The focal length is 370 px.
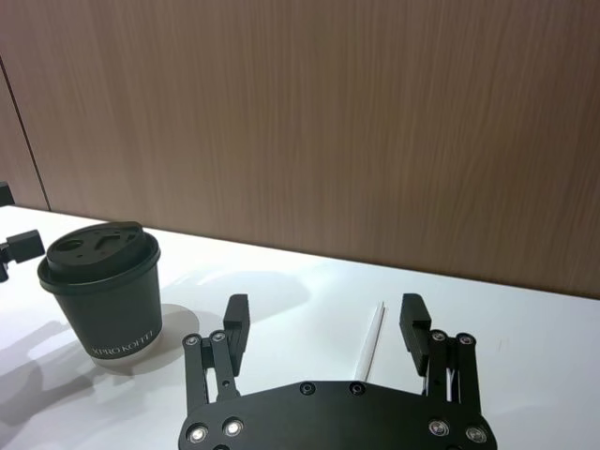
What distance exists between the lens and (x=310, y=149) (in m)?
0.42

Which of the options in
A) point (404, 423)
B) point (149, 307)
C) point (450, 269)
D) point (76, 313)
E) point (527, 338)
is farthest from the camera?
point (450, 269)

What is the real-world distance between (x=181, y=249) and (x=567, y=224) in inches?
17.79

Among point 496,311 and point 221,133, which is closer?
point 496,311

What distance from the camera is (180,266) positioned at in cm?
45.9

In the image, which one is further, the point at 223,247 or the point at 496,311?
the point at 223,247

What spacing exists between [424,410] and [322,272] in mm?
336

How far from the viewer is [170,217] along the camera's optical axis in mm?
538

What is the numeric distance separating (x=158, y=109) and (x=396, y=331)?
0.39 metres

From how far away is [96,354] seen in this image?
0.30m

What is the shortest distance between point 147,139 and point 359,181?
289 mm

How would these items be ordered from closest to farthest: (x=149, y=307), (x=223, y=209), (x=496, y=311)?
(x=149, y=307) < (x=496, y=311) < (x=223, y=209)

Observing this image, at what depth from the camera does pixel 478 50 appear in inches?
12.85

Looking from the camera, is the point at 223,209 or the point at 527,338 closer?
the point at 527,338

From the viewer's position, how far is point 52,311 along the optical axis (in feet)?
1.24

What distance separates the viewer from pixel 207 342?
15.1 cm

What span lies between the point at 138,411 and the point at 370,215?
29.9 centimetres

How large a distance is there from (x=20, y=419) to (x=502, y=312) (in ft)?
1.40

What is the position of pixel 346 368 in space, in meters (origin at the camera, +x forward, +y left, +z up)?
(0.311, -0.038, -0.122)

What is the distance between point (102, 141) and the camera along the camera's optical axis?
1.700 ft

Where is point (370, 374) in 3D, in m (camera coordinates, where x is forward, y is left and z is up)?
(0.305, -0.057, -0.124)

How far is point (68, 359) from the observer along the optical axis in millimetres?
318

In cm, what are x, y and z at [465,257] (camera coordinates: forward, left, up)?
(41.5, -18.5, -3.7)
